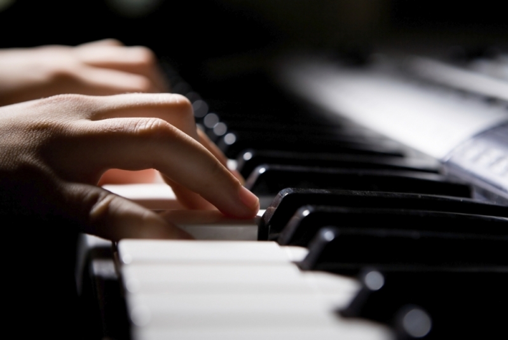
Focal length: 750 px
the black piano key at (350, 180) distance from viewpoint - 0.291 metres
